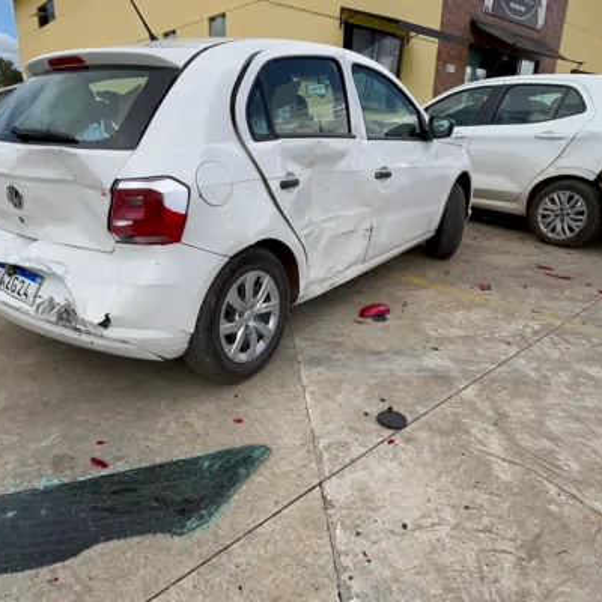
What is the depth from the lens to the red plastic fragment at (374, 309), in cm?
386.4
